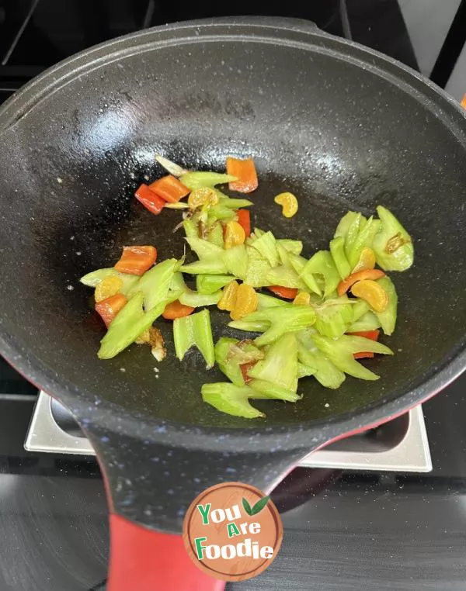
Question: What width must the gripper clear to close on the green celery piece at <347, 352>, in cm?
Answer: 2.2

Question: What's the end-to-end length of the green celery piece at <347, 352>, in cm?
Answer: 4.8

